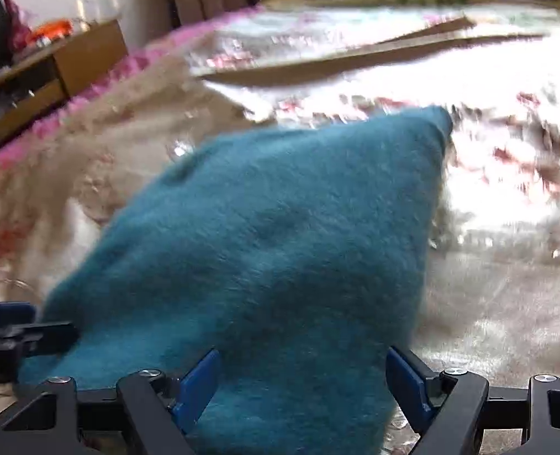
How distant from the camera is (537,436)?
57mm

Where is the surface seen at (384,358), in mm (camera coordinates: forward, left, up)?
(166, -44, -56)

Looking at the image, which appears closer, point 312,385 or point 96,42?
point 312,385

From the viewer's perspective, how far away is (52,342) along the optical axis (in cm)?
19.7

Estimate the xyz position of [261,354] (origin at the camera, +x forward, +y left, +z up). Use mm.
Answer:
(169, 8, -54)

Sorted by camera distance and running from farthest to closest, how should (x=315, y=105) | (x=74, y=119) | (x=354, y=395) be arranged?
(x=74, y=119) > (x=315, y=105) > (x=354, y=395)

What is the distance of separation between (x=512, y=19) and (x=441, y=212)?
779mm

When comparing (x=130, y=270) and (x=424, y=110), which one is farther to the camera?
(x=424, y=110)

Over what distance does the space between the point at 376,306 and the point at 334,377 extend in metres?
0.039

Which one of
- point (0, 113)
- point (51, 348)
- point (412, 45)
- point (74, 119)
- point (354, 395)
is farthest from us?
point (0, 113)

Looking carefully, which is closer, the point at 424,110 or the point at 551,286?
the point at 551,286

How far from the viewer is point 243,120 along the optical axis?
49.2 cm

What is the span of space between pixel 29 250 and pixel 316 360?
1.162 feet

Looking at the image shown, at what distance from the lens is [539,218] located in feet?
0.884

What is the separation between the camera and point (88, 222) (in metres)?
0.388

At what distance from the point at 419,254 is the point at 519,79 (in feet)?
1.408

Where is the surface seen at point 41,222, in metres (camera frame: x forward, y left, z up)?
(0.425, 0.279, 0.010)

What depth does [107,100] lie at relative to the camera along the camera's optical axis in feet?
2.572

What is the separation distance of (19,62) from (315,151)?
1444 millimetres

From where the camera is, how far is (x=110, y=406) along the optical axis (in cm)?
8.1

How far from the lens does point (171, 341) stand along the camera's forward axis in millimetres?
184

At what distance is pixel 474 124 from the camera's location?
0.392 metres

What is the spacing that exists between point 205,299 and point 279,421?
0.075 m
